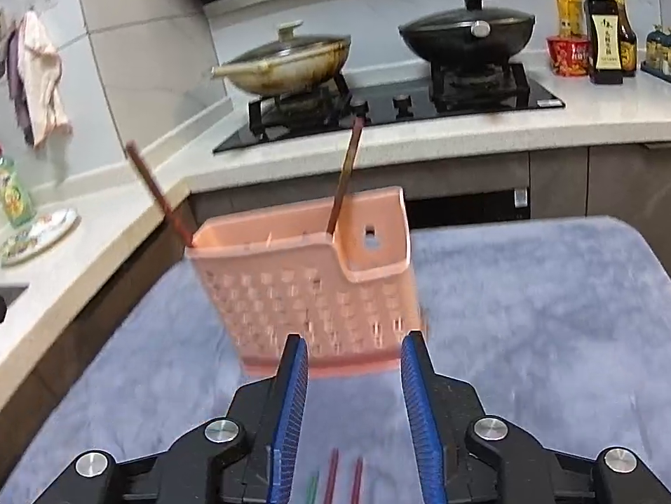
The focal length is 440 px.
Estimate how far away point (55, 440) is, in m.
0.360
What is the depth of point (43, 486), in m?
0.304
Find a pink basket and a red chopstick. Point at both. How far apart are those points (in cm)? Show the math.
Pink basket: at (274, 274), depth ≈ 34.3 cm
Red chopstick: at (333, 467), depth ≈ 30.3 cm
Gap across the image ≈ 15.6 cm
Depth gap = 34.3 − 30.3 = 4.0 cm
Distance = √(gap across the image² + depth gap²) = √(15.6² + 4.0²) = 16.1 cm
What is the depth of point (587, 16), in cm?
84.6
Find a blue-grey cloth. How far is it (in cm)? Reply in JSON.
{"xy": [570, 331], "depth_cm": 36.5}
